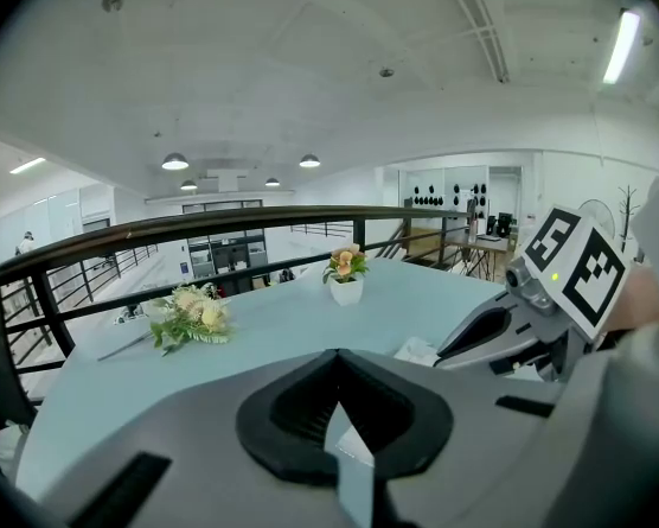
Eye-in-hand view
Where along the depth axis is point column 460, row 191, counting from the camera? Answer: Roughly 3.98 meters.
what is distance between point column 372, row 236 and point column 317, row 191 Answer: It comes to 3.07 meters.
distance from camera to point column 372, row 236? Answer: Roughly 3.63 meters from the viewpoint.
What's the camera depth reading for point column 358, row 142? Answer: The depth is 3.70 meters.
Find out if point column 304, row 300 is farther than 0.7 meters from the camera
Write 1 for yes and 0 for no. Answer: 0
